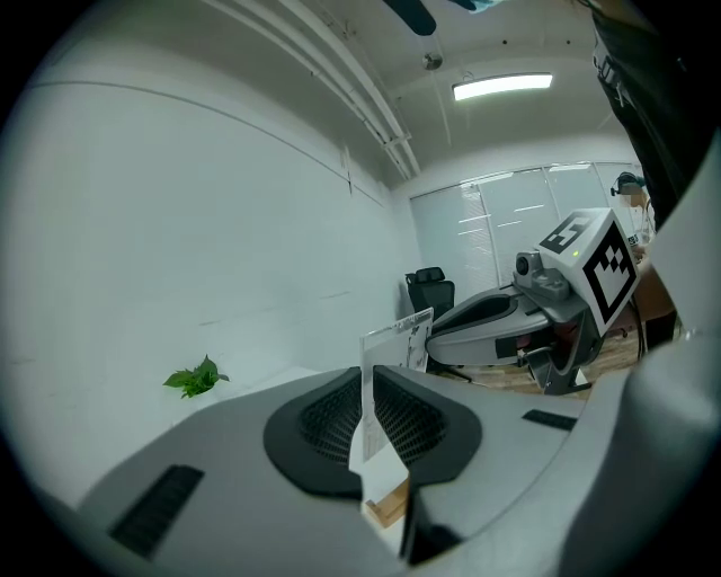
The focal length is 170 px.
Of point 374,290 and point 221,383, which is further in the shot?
point 374,290

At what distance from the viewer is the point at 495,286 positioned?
191.3cm

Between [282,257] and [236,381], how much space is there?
601 mm

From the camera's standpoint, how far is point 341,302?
115.8 cm

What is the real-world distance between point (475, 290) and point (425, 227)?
1106 mm

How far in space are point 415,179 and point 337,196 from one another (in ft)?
5.176

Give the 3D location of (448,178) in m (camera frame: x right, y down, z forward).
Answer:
(1.187, -1.515, 1.984)

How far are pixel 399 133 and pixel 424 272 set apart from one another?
152.7 centimetres

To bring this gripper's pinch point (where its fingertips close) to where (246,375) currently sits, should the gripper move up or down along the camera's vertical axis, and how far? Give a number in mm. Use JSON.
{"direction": "down", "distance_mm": 308}

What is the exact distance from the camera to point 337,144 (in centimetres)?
134.9

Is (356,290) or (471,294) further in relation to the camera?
(471,294)

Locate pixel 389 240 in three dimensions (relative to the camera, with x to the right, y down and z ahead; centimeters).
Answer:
(31.7, -57.5, 202.8)

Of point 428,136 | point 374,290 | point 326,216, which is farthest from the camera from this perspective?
point 428,136

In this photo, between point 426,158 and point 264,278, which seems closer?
point 264,278

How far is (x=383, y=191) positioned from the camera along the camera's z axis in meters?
2.156

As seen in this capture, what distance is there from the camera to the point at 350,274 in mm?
1285

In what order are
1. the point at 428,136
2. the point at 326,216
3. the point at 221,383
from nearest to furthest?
the point at 221,383
the point at 326,216
the point at 428,136

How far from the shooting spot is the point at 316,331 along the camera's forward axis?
0.932 meters

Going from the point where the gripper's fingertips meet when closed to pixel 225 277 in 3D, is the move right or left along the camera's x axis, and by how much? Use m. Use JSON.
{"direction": "left", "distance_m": 0.551}

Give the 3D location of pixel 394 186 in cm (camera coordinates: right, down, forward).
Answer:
(47.3, -152.2, 232.2)

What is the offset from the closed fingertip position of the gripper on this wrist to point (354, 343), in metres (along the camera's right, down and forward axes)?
(-0.074, 0.356, 1.101)

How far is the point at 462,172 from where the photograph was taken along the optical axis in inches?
74.35

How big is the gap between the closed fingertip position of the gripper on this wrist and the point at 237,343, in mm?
705

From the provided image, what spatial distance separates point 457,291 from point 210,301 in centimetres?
247.3

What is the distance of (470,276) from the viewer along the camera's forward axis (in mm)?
2048

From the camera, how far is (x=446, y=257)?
2.161m

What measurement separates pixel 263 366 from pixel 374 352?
2.455 feet
